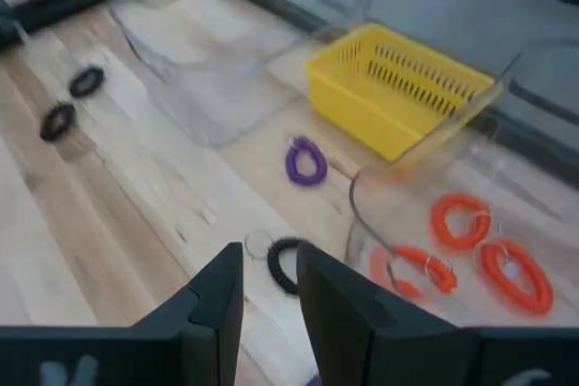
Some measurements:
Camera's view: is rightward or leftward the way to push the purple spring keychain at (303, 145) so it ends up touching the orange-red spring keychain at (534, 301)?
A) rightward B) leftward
A
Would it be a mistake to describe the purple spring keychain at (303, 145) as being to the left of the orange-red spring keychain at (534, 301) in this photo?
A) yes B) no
B
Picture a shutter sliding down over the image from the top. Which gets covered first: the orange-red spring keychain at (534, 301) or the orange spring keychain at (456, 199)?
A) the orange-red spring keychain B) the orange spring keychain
B
